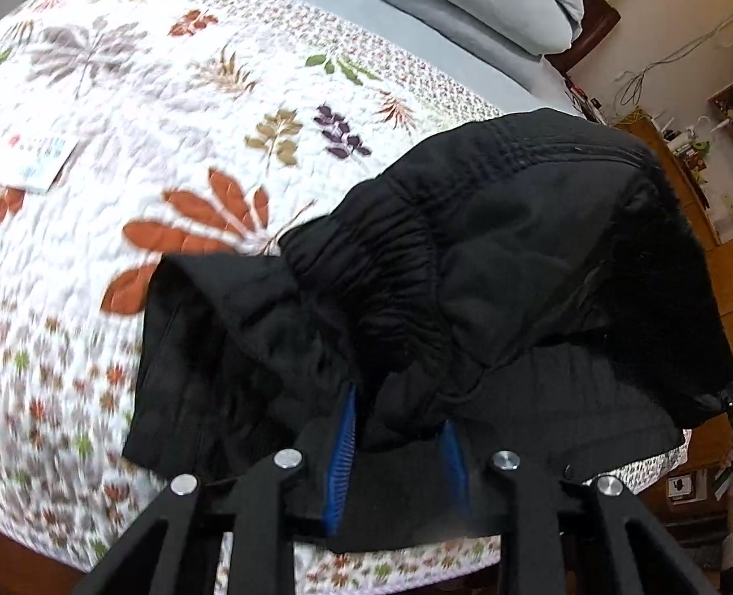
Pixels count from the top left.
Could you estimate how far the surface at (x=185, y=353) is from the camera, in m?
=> about 0.13 meters
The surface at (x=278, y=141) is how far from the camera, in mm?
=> about 227 millimeters
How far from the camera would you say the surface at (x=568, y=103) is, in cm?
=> about 112 centimeters
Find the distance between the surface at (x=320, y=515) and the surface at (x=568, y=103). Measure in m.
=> about 1.62 meters
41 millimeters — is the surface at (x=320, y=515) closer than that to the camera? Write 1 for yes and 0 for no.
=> 0
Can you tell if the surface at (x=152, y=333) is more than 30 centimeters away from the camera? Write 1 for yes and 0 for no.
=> 0
